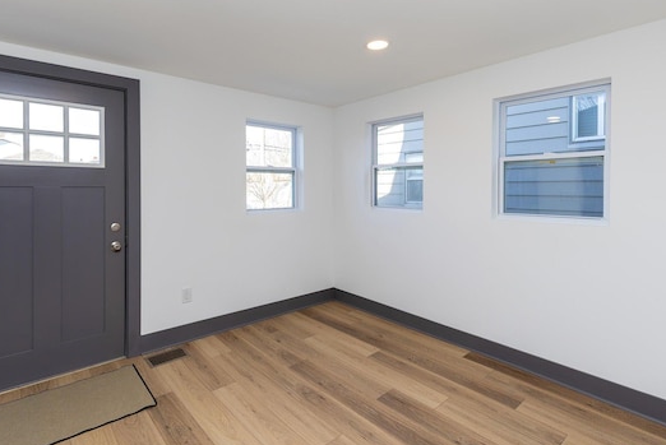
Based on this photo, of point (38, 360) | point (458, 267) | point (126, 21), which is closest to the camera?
point (126, 21)

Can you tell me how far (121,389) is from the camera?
2486 millimetres

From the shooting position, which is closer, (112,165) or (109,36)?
(109,36)

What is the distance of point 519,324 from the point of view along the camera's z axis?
2.95 m

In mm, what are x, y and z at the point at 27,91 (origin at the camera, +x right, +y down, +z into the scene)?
(-2117, -908, 2507)

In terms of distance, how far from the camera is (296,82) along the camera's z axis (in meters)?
3.42

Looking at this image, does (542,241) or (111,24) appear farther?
(542,241)

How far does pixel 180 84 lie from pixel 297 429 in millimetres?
2869

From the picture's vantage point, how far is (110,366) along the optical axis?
9.22ft

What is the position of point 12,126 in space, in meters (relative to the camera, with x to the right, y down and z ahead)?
(-2.19, -0.65, 2.46)

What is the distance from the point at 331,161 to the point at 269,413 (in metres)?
3.00

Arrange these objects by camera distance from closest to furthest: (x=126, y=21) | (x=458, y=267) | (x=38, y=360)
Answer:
(x=126, y=21) → (x=38, y=360) → (x=458, y=267)

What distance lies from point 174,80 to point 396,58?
73.4 inches

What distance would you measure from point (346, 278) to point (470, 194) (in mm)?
1845

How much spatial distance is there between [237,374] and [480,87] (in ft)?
9.75

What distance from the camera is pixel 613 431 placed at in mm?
2197

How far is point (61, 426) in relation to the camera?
207 centimetres

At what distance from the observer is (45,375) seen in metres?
2.60

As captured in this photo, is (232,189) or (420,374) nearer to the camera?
(420,374)

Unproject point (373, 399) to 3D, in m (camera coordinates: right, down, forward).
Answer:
(0.27, 1.19, 2.48)

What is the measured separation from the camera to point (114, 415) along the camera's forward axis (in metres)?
2.20

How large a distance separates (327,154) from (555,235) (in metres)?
2.57

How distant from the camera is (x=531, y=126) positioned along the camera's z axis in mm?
2969
